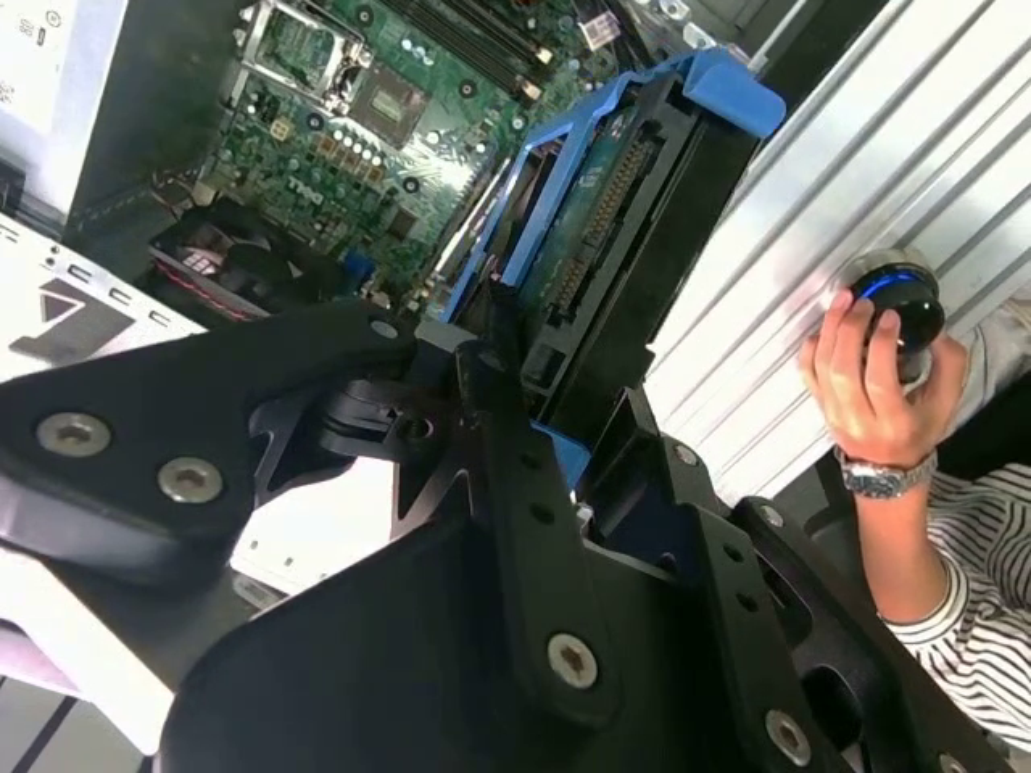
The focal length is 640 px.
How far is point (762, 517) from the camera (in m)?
0.114
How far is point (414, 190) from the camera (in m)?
0.444
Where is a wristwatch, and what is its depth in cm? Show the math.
Position in the image: (875, 482)
Endpoints: (843, 472), (932, 476)
Span in pixels = sqrt((932 - 843)**2 + (476 - 472)**2) = 89 px
Actual span ~ 7.0 cm
Depth = focal length * actual span / span in pixels = 640 * 7.0 / 89 = 50.3 cm
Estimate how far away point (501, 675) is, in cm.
6.1
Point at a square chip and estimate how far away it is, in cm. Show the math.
Position in the image: (389, 105)
Endpoints: (361, 87), (416, 123)
Span in pixels = sqrt((416 - 361)**2 + (123 - 87)**2) = 66 px
Actual span ~ 4.1 cm
Depth = focal length * actual span / span in pixels = 640 * 4.1 / 66 = 39.8 cm
